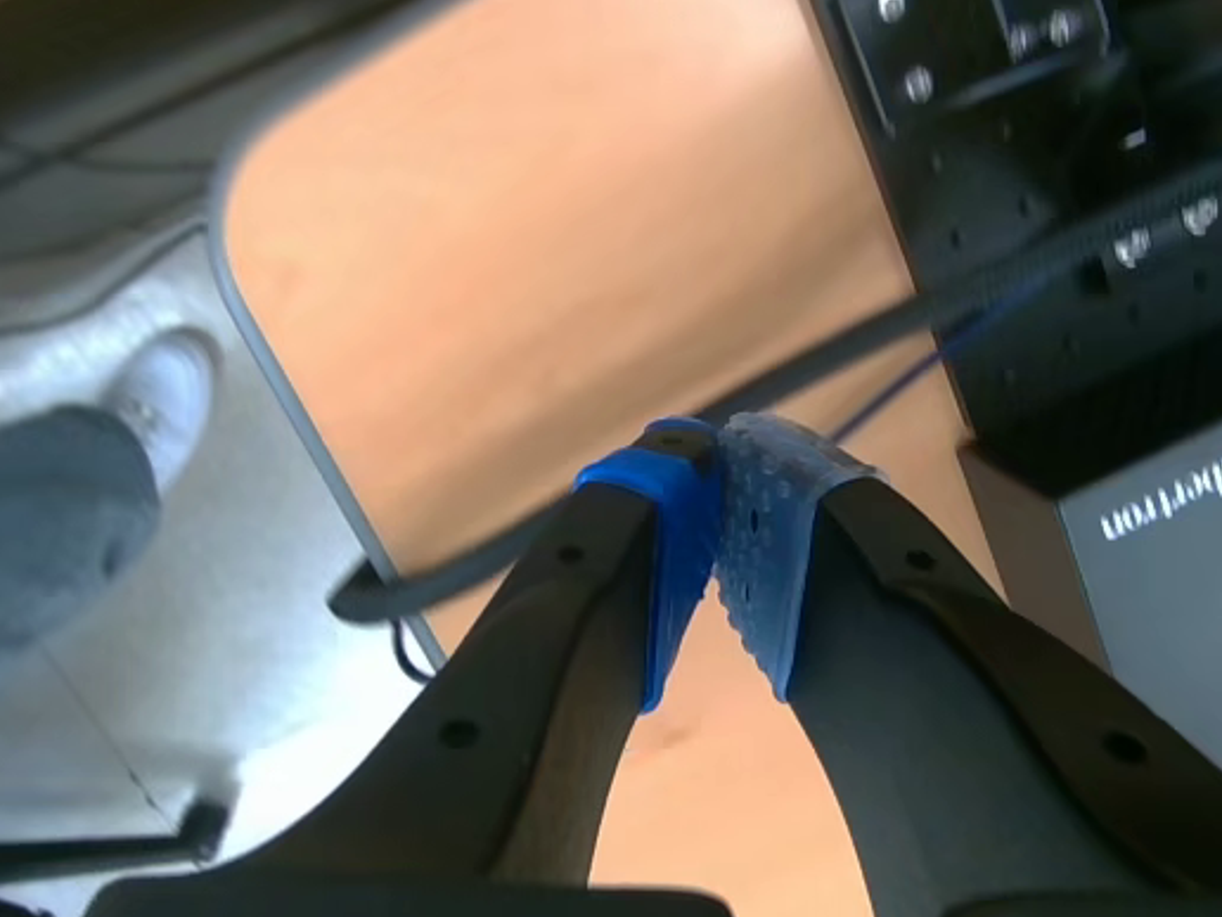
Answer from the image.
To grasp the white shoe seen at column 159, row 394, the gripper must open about 0.107 meters.
